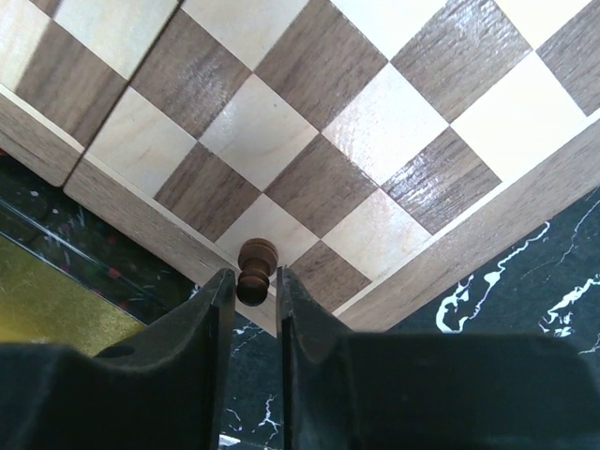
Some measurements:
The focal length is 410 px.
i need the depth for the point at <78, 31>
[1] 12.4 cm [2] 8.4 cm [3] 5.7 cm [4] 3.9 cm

1

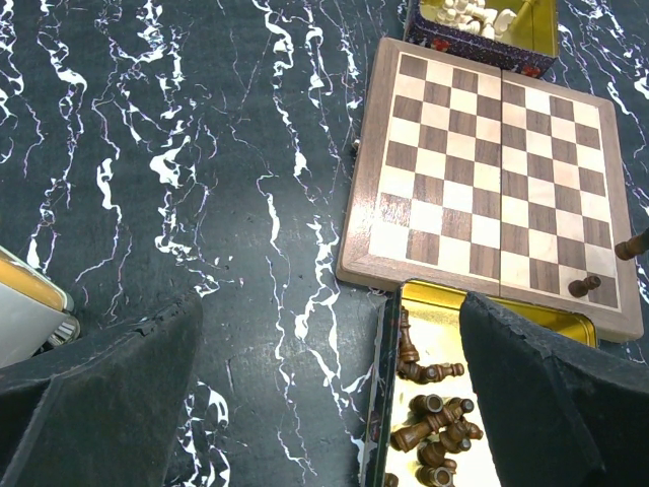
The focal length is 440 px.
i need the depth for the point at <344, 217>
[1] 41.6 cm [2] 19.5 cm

1

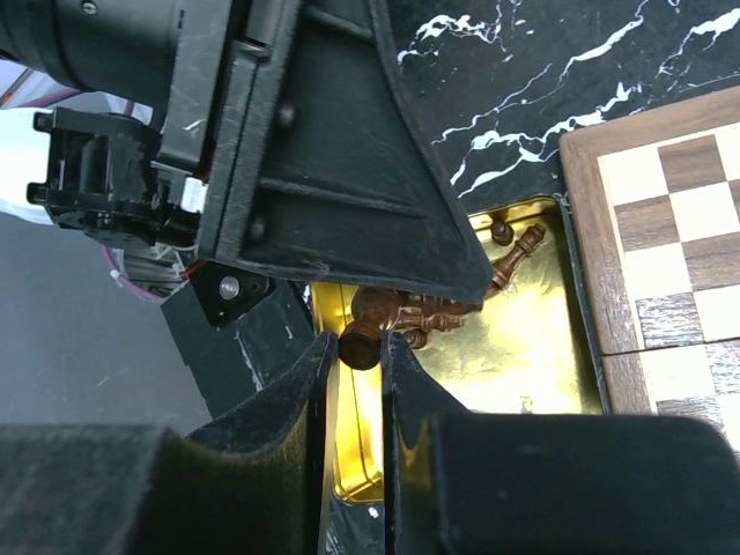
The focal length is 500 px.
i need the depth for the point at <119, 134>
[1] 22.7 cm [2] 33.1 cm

2

